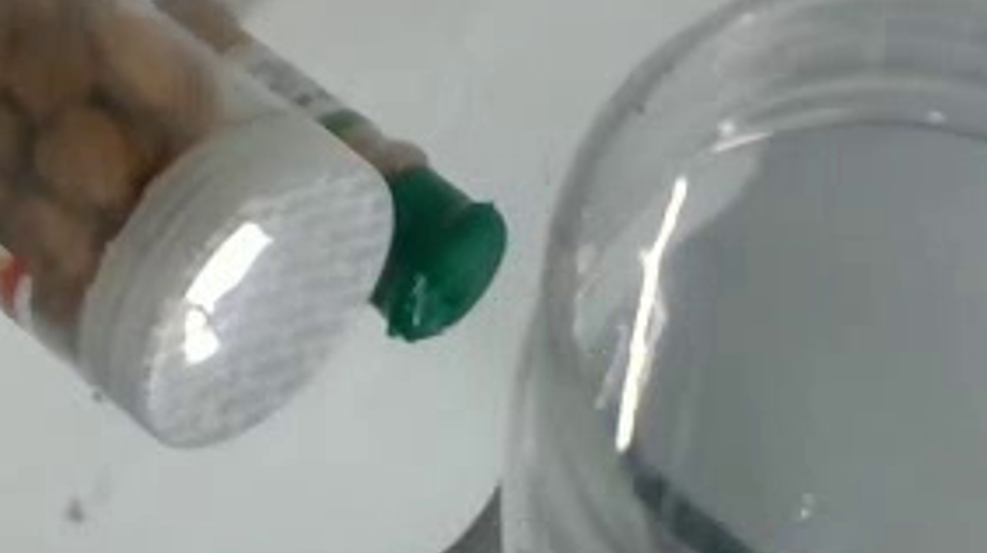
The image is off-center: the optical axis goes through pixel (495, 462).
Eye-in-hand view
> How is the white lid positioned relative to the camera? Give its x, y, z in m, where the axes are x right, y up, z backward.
(-0.044, 0.037, -0.374)
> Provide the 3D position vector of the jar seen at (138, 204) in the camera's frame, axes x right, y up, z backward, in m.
(-0.063, 0.045, -0.371)
